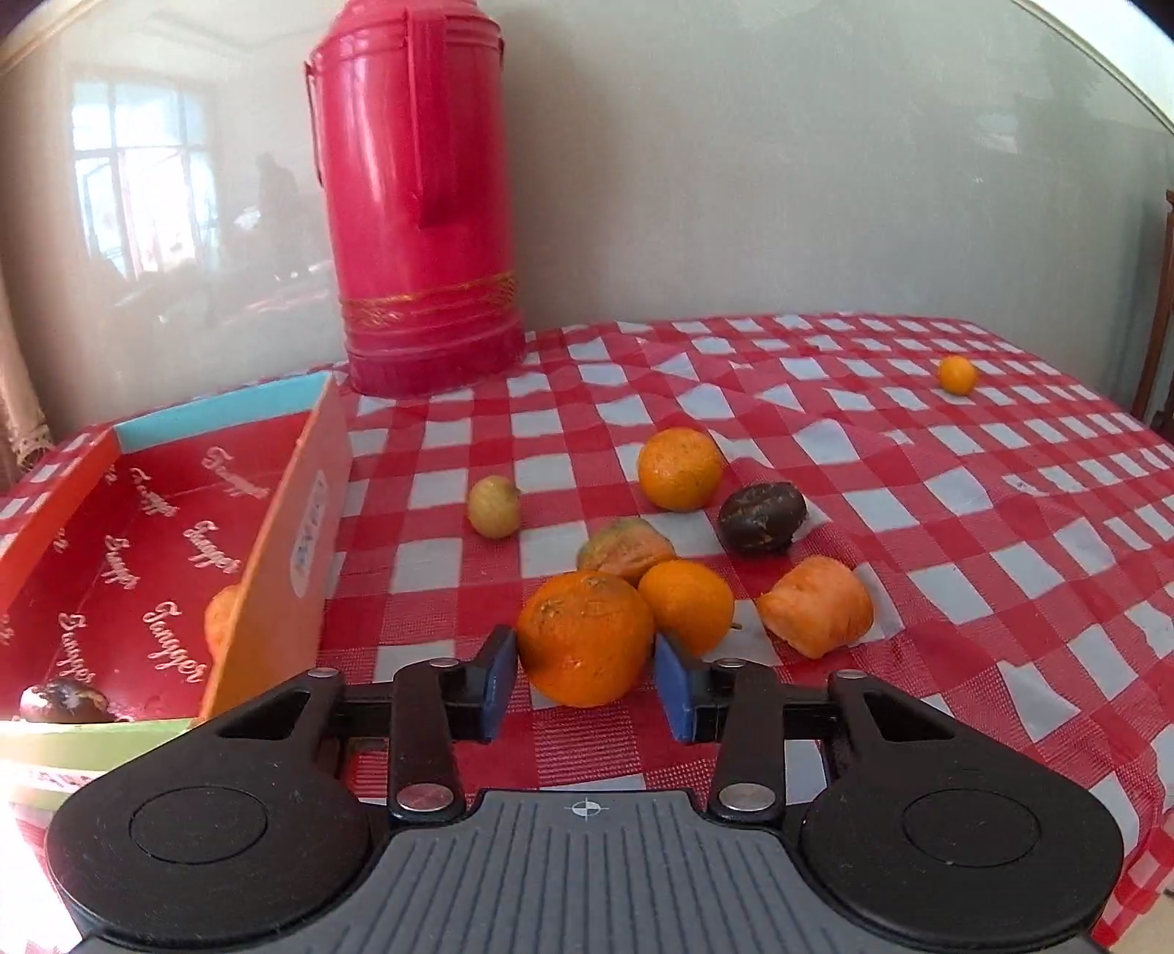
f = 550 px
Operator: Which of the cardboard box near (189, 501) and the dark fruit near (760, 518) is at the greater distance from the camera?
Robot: The cardboard box.
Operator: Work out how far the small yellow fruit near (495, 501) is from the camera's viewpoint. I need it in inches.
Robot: Approx. 9 in.
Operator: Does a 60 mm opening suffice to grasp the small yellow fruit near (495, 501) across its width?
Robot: Yep.
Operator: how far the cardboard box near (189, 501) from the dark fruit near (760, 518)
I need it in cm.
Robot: Approx. 32 cm.
